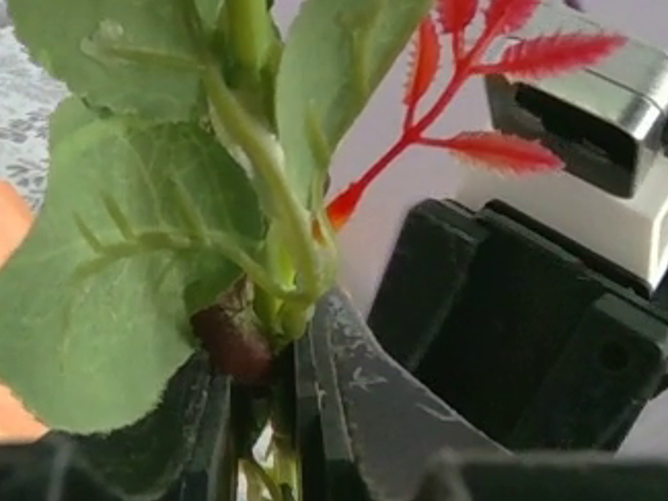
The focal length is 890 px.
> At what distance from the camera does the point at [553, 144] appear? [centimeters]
Maybe 23.2 cm.
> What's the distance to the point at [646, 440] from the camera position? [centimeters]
Around 67.3 cm.
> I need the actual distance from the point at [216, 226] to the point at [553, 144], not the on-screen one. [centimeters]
Looks like 14.4 cm.
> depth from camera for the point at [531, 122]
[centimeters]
Roughly 22.8 cm from the viewpoint.
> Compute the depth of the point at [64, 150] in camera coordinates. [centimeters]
10.1 cm, roughly.
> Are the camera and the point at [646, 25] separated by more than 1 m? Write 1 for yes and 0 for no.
0
